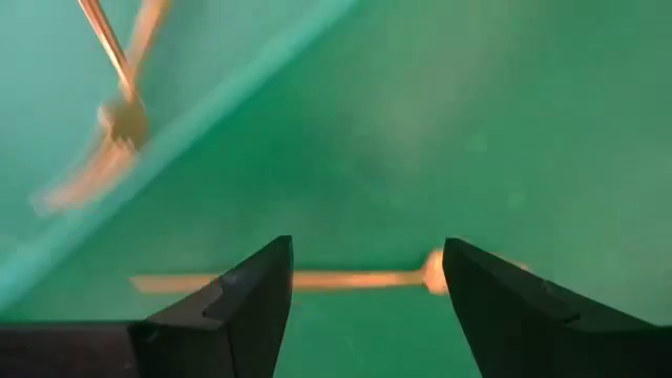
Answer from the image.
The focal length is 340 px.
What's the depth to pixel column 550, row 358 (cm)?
roughly 6.0 centimeters
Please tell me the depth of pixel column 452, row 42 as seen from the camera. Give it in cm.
roughly 17.7 centimeters
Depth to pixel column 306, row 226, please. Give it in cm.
roughly 18.6 centimeters
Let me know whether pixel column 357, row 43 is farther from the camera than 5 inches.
yes
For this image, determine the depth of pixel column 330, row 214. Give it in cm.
roughly 18.6 centimeters
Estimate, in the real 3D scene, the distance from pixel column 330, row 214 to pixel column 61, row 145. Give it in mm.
roughly 132 millimeters
